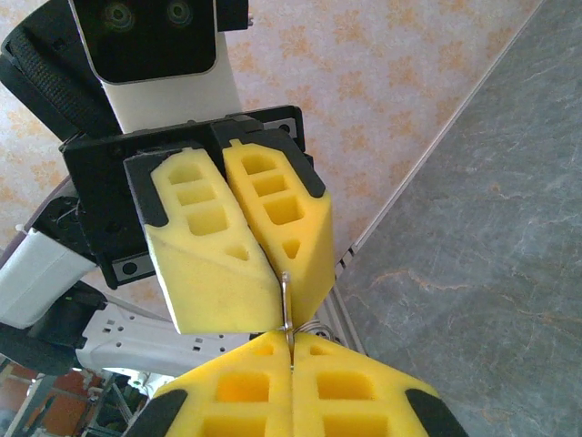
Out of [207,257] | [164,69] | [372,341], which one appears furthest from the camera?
[372,341]

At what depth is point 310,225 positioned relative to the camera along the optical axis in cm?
9.9

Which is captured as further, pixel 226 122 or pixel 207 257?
pixel 226 122

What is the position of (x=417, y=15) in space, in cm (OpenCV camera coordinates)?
(21.1, -34.4, 60.5)

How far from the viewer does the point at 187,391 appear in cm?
6.2

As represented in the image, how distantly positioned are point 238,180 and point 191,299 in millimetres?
38

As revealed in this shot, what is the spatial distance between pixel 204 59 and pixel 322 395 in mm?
116

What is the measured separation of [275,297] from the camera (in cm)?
8.3

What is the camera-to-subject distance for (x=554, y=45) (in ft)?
1.540

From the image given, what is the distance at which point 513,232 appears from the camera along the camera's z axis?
1.250ft

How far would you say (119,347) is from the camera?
1.287 ft

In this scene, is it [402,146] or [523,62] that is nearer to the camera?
[523,62]

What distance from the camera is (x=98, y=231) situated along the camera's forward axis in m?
0.137

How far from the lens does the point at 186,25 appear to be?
0.389ft

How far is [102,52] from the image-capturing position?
4.43 inches

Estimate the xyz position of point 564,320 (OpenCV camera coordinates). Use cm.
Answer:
(22.7, 8.8, 29.6)

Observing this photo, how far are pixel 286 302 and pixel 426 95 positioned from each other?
0.670m

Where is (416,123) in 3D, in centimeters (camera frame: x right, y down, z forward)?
(23.2, -17.5, 67.4)

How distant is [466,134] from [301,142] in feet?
1.501

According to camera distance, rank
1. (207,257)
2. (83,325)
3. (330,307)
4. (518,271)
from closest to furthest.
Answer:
(207,257) < (518,271) < (83,325) < (330,307)

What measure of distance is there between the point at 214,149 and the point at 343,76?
1.818 ft

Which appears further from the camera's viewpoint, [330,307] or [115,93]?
[330,307]

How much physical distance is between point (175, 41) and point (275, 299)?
9.4 centimetres
